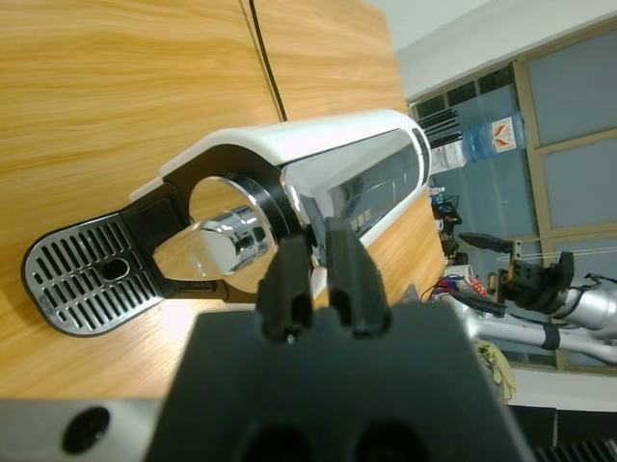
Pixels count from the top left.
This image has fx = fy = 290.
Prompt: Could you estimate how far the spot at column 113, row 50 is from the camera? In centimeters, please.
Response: 26.5

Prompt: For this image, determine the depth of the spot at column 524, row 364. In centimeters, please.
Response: 253.8

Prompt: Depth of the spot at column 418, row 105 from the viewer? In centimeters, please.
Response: 241.3

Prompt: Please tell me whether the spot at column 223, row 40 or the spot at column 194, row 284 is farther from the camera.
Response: spot at column 223, row 40

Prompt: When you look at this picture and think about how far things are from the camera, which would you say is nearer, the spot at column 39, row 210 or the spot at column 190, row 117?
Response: spot at column 39, row 210

